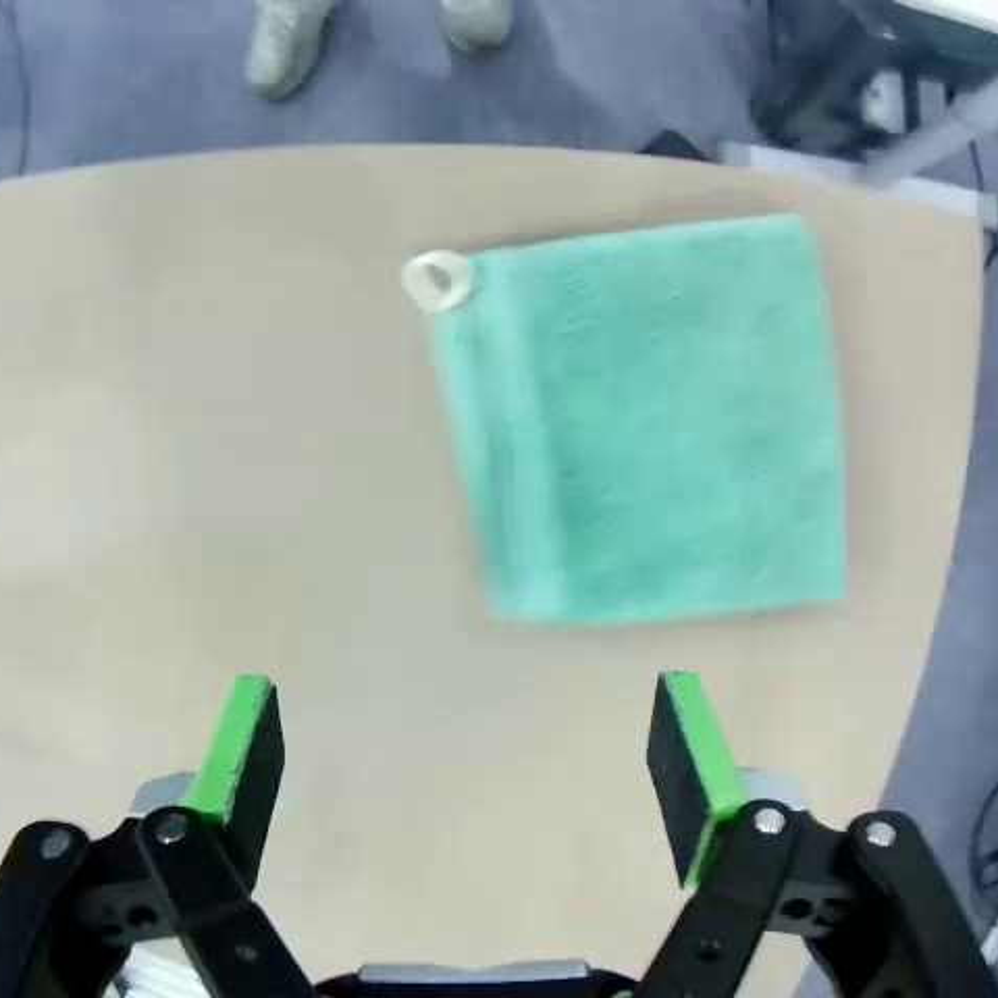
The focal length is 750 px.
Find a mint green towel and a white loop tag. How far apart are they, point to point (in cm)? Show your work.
Mint green towel: pixel (639, 379), depth ≈ 33.2 cm
White loop tag: pixel (437, 279), depth ≈ 36.3 cm
Gap in the image plane ≈ 10.7 cm
Depth gap = 36.3 − 33.2 = 3.1 cm
Distance = √(gap in the image plane² + depth gap²) = √(10.7² + 3.1²) = 11.1 cm
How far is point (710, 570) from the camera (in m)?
0.338
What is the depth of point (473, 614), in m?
0.397
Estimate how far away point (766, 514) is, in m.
0.330
